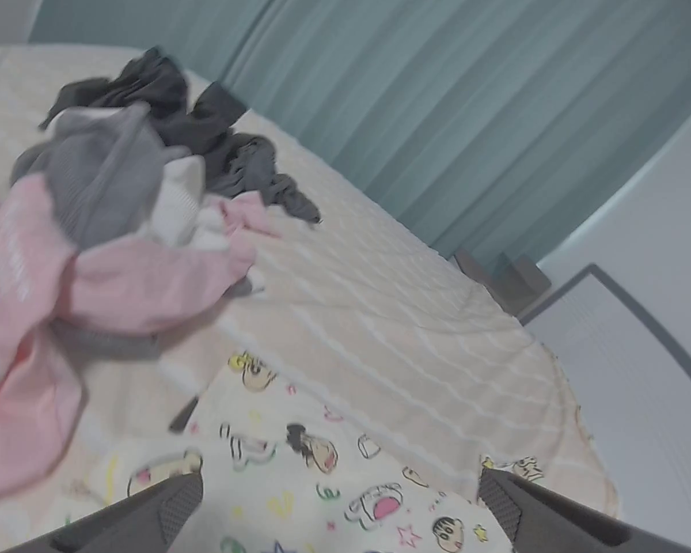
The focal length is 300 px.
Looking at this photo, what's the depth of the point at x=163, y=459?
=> 14.0 cm
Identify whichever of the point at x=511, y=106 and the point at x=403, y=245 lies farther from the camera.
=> the point at x=511, y=106
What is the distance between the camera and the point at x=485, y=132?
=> 120.0 cm
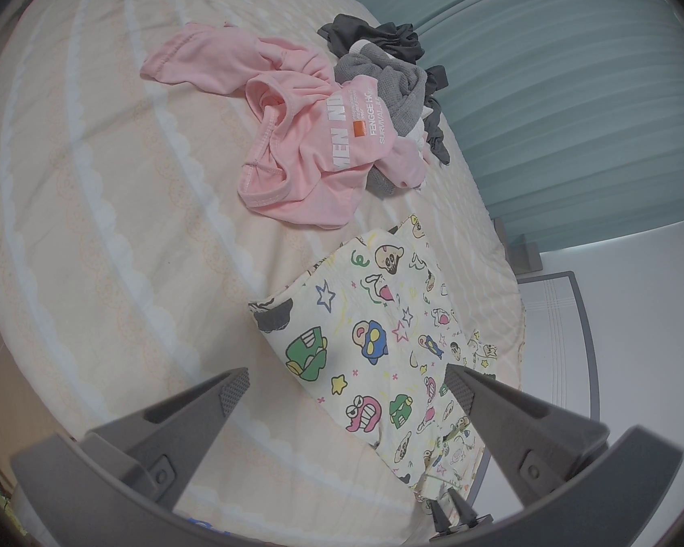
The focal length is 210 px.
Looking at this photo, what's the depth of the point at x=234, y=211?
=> 16.1 cm
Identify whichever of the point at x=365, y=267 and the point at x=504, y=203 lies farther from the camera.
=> the point at x=504, y=203
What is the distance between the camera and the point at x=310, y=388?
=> 17.2 cm
